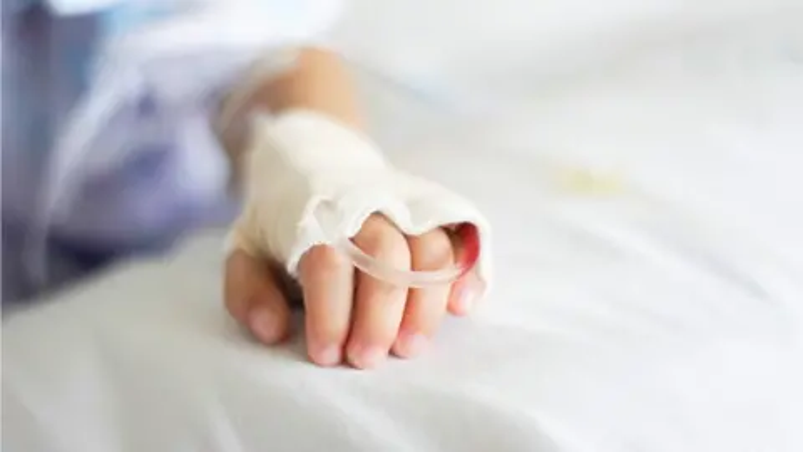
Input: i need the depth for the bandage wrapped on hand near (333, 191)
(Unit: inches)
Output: Approx. 26.7 inches.
